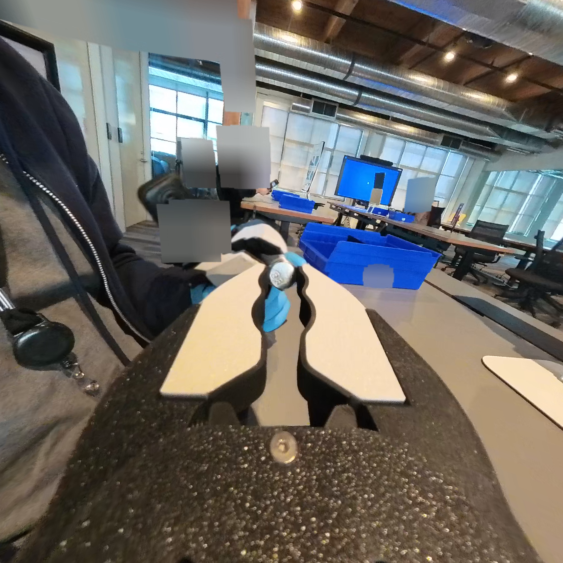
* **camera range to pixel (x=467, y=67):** 365.8cm
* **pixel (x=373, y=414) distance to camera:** 6.0cm
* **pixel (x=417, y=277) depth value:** 59.6cm
